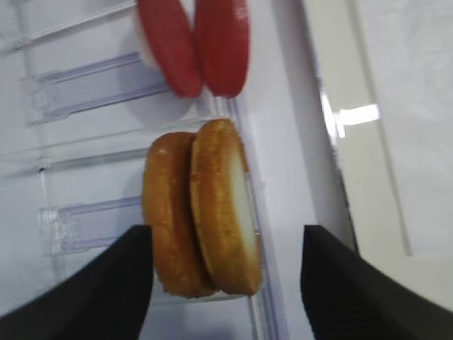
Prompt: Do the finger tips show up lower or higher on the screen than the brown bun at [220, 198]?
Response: Lower

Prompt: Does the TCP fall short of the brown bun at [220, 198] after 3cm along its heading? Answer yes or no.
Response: Yes

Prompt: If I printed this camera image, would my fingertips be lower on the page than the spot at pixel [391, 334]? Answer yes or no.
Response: No

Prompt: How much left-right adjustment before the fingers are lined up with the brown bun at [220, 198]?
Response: Left: 0.3cm

